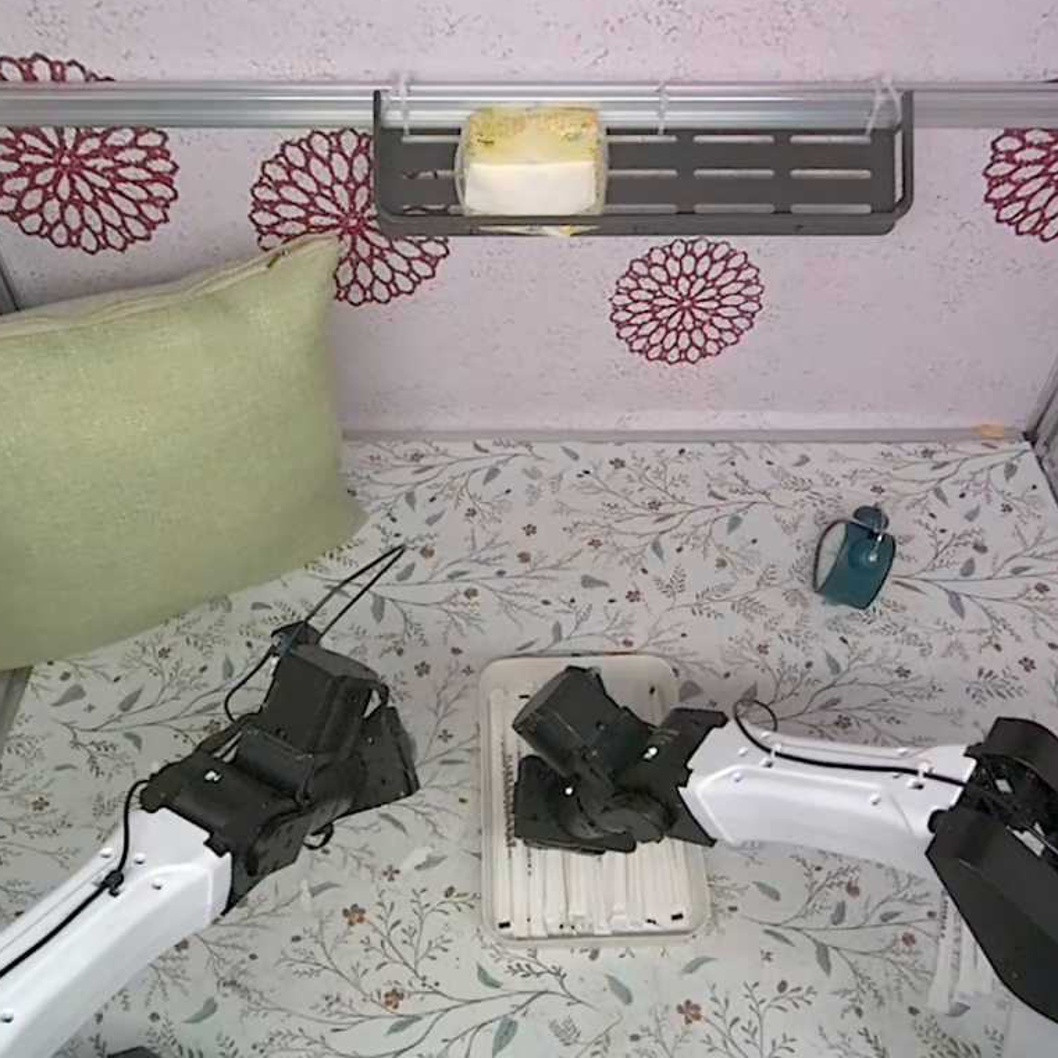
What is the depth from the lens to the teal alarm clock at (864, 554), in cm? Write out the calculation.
True size ≈ 10.3 cm
Edges: (849, 603), (879, 506)
Size in pixels = √((879 - 849)² + (603 - 506)²) = 102 px
Focal length ≈ 1030 px
Depth = focal length × true size / size in pixels = 1030 × 10.3 / 102 = 104.0 cm
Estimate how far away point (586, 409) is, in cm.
127.3
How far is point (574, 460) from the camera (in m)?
1.230
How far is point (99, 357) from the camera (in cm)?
80.6
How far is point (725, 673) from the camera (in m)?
1.037
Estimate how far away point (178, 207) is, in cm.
105.2
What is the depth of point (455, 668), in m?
1.037
